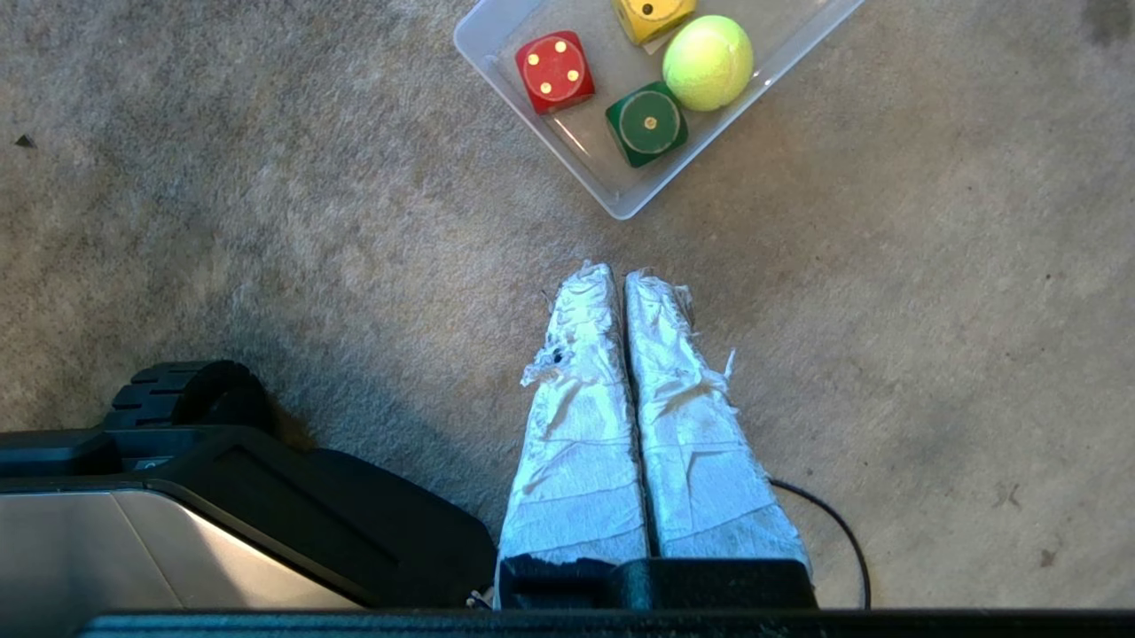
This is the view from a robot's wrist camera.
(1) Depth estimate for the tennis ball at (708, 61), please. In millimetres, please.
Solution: 402 millimetres.
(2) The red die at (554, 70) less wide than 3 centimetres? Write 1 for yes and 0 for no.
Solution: 0
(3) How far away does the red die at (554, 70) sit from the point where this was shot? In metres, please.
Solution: 0.415 metres.
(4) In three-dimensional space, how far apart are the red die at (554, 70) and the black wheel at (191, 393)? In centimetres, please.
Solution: 37.0 centimetres.
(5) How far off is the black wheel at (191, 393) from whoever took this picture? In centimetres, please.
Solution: 43.8 centimetres.
